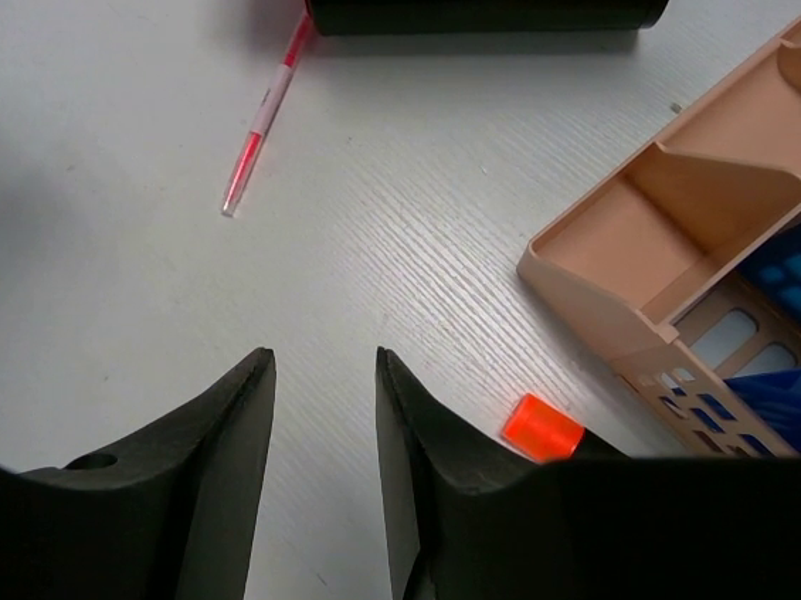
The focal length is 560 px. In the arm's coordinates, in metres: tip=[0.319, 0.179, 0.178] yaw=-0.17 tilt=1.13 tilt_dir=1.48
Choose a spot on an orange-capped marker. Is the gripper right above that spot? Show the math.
Orange-capped marker: at (543, 427)
Where the gripper would land: (382, 401)
Gap right in the picture ≈ 0.081 m
Gap up in the picture ≈ -0.013 m
Picture right, in the arm's axes = (cos(yaw), sin(yaw)) = (cos(-0.17), sin(-0.17)) = (0.986, -0.169)
Picture up, in the arm's axes = (-sin(yaw), cos(yaw)) = (0.169, 0.986)
Move = gap right · picture right + gap up · picture up = 0.081 · (0.986, -0.169) + (-0.013) · (0.169, 0.986) = (0.078, -0.027) m
New position = tip + move = (0.319, 0.179) + (0.078, -0.027) = (0.397, 0.152) m
Distance to move = √(0.078² + (-0.027)²) = 0.083 m
Lined up (within 0.02 m)? 0.083 ≥ 0.02, so no
